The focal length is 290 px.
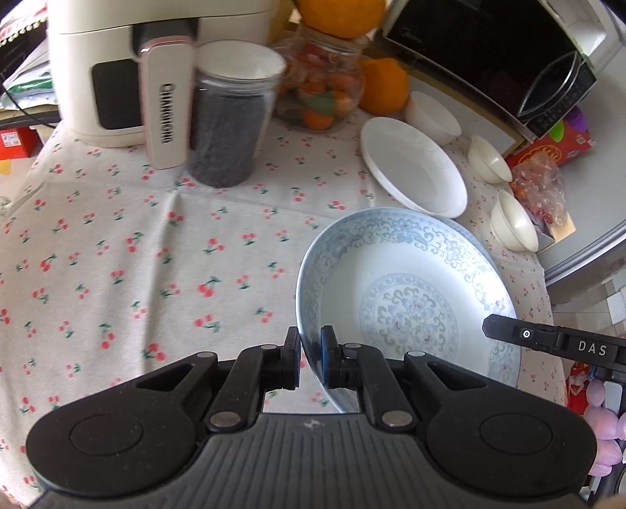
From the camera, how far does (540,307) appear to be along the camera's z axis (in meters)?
0.37

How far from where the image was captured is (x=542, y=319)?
358 millimetres

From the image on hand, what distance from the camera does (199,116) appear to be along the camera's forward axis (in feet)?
0.60

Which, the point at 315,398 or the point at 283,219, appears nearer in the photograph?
the point at 315,398

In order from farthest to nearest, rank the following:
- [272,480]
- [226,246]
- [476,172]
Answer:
[476,172]
[226,246]
[272,480]

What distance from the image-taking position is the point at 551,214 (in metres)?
0.63

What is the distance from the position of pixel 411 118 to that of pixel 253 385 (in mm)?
461

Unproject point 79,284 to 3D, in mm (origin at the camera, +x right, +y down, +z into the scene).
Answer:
(-179, 14, 173)

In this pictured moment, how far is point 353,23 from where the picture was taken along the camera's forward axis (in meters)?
0.20

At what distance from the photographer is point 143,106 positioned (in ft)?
0.49

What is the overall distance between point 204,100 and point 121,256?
134 mm

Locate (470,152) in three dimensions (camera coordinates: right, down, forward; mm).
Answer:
(295, -209, 449)

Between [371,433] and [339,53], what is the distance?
1.077ft

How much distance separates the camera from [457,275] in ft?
0.69

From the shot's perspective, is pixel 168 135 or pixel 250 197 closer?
pixel 168 135

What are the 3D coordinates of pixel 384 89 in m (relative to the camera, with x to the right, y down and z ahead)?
(0.108, -0.255, 0.356)

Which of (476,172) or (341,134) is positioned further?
(476,172)

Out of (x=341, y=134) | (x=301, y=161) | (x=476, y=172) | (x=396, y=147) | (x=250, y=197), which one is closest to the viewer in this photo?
(x=250, y=197)

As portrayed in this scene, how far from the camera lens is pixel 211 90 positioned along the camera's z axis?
6.37 inches

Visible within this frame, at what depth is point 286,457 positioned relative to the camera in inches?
1.87

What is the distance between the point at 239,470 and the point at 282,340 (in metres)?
0.17

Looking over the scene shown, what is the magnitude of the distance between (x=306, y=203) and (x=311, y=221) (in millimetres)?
21

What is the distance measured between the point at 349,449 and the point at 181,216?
0.23 meters
